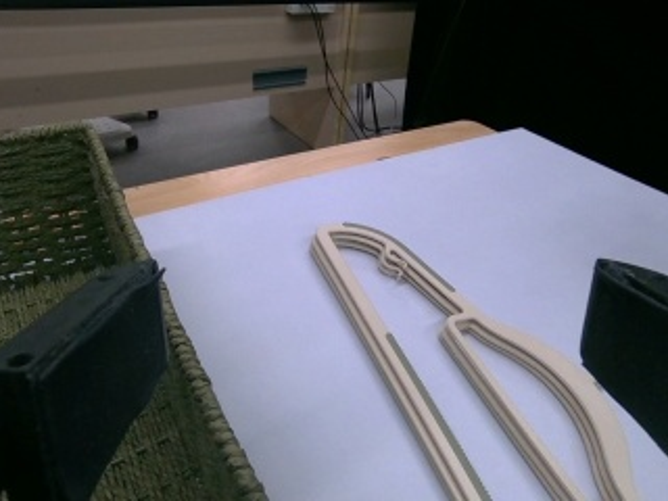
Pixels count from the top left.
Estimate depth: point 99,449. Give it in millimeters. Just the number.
67

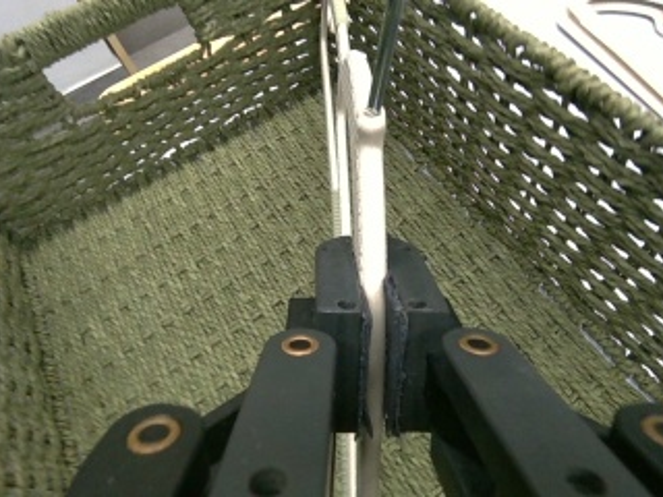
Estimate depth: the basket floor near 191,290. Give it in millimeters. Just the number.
261

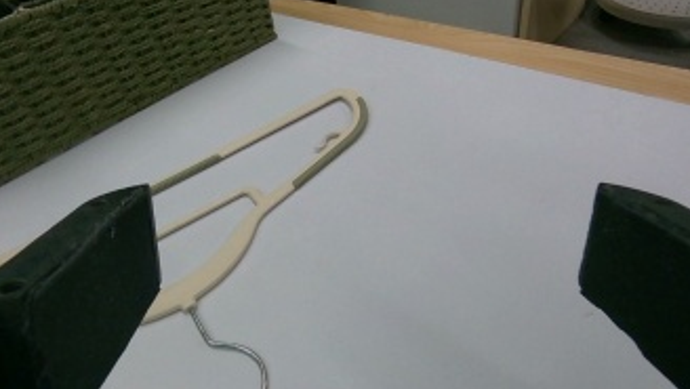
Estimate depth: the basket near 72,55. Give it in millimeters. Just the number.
376

